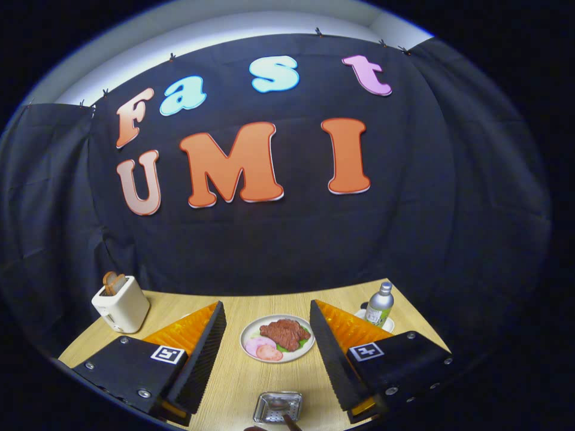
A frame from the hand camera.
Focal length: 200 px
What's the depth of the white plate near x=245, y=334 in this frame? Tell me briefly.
I'd estimate 44.3 centimeters.
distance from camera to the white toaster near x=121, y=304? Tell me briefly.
It's roughly 37.5 centimeters from the lens.
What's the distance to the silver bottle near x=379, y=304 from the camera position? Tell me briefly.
Somewhere near 37.0 centimeters.
